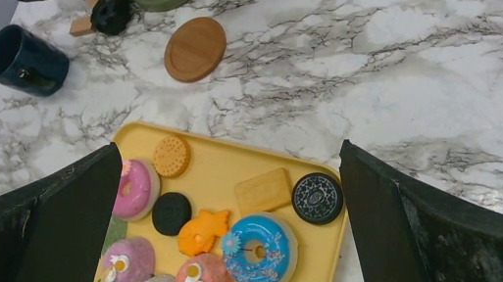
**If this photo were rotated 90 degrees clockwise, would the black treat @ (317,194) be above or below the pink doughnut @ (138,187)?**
Below.

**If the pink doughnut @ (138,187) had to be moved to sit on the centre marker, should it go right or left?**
Right.

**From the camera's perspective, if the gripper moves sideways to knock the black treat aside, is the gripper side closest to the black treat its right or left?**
Right.

